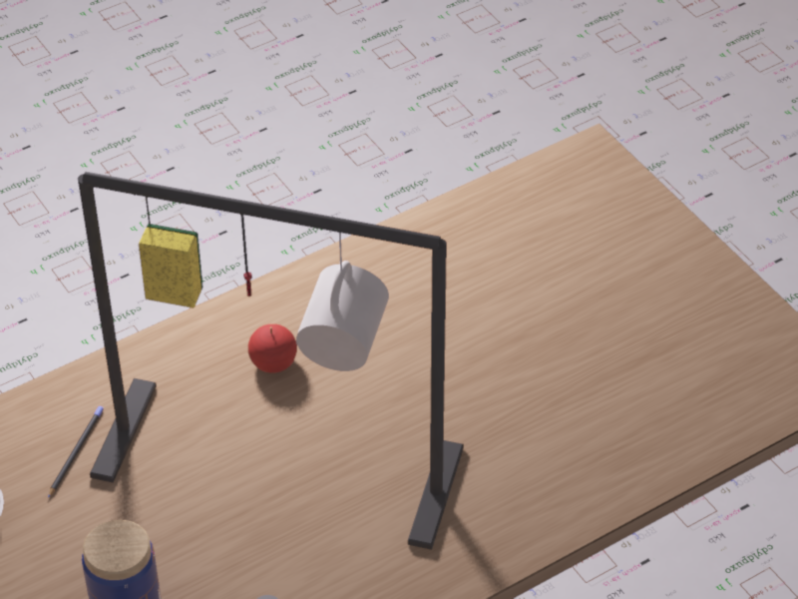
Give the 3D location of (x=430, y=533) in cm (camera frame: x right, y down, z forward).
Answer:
(3.7, 27.7, 251.6)

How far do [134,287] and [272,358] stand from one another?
116.9 centimetres

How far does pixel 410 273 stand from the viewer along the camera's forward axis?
2.826 m

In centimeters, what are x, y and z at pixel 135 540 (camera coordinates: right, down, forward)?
(-29.2, 26.6, 234.6)

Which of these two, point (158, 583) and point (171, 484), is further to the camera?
point (171, 484)

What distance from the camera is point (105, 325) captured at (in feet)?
8.157

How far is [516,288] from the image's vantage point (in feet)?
9.208

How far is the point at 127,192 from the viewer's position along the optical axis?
90.95 inches

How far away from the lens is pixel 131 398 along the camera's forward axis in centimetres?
266.2

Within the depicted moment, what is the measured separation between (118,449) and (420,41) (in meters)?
1.828

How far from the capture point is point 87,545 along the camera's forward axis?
7.684 feet

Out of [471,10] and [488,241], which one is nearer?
[488,241]

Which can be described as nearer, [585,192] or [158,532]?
[158,532]

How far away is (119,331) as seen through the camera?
146.30 inches

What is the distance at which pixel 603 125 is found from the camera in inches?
160.51

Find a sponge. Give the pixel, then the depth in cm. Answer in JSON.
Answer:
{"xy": [171, 266], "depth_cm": 234.0}

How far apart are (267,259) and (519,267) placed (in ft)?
3.542

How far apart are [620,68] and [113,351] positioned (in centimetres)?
191.4

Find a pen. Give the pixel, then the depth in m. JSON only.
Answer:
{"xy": [76, 450], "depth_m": 2.612}
